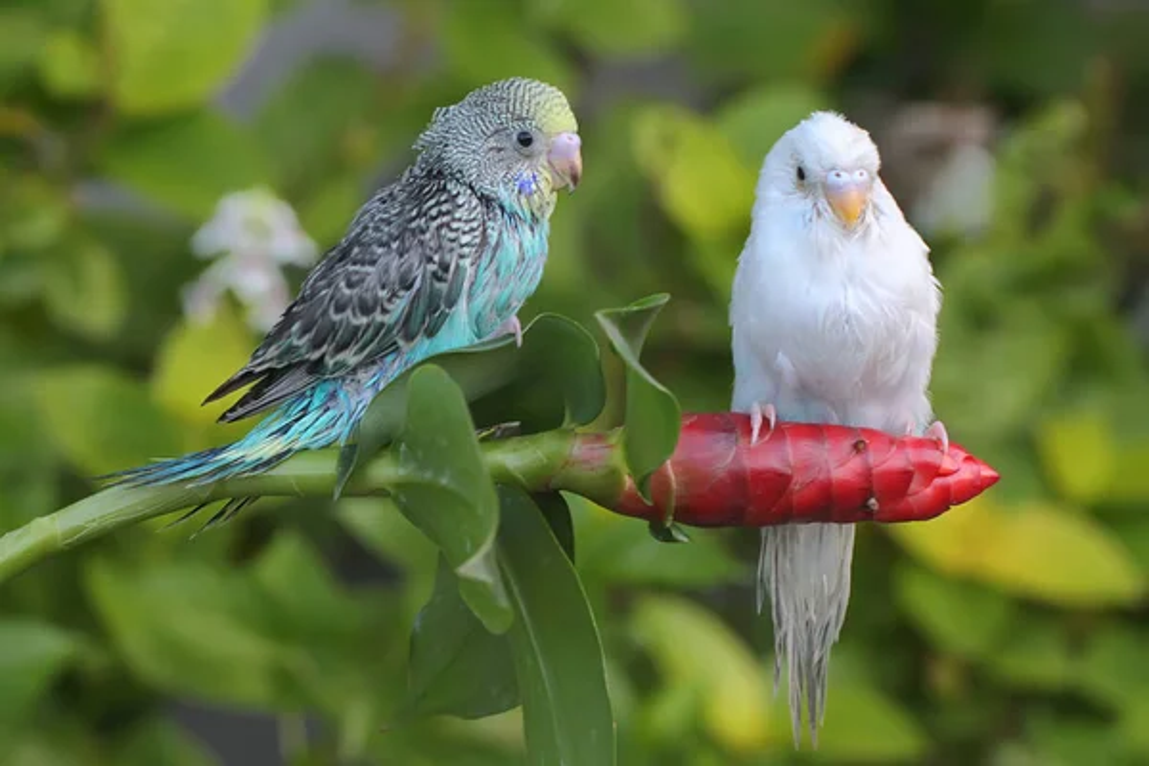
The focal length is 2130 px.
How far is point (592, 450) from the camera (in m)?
0.546
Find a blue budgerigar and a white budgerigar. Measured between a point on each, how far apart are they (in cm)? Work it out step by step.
Blue budgerigar: at (406, 278), depth ≈ 57.8 cm
White budgerigar: at (828, 359), depth ≈ 61.7 cm
Offset in the image plane ≈ 12.1 cm
Depth offset = 61.7 - 57.8 = 3.9 cm
Total distance = sqrt(offset in the image plane^2 + depth offset^2) = sqrt(12.1^2 + 3.9^2) = 12.7 cm
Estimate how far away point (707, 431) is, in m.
0.551
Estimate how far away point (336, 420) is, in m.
0.574
